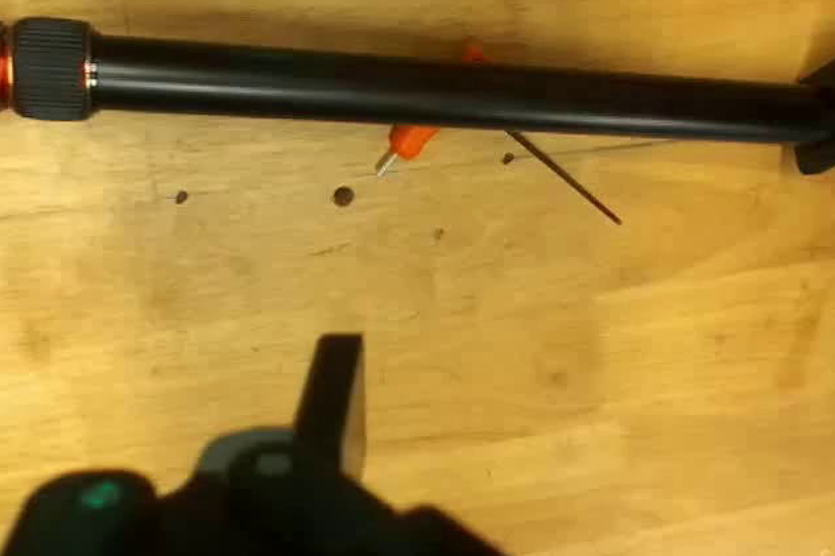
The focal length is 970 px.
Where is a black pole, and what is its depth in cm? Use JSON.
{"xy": [151, 75], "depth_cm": 35.3}
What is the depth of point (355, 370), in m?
0.14
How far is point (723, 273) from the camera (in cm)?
49.8
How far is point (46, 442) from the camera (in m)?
0.44
